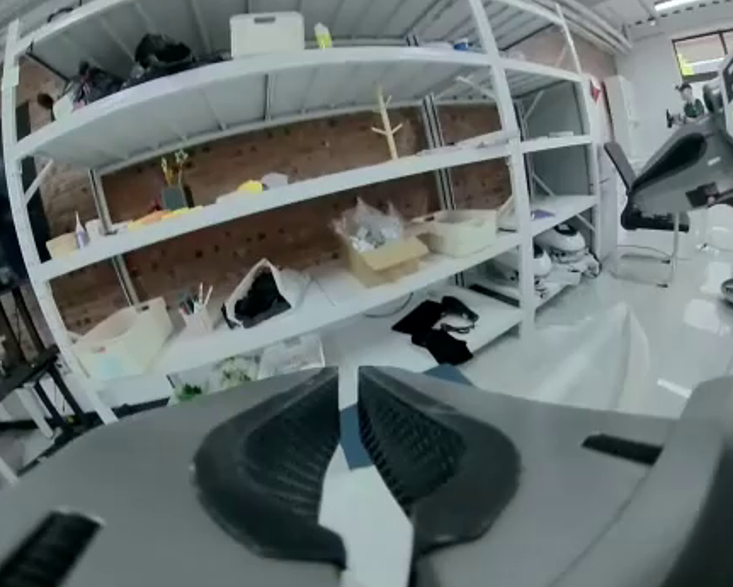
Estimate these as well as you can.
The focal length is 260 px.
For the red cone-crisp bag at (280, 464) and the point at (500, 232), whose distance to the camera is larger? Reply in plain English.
I can't spot any red cone-crisp bag.
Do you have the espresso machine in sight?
No
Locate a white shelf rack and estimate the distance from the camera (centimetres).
(313, 186), 70.5cm
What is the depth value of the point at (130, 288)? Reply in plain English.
The point at (130, 288) sits about 102.1cm away.
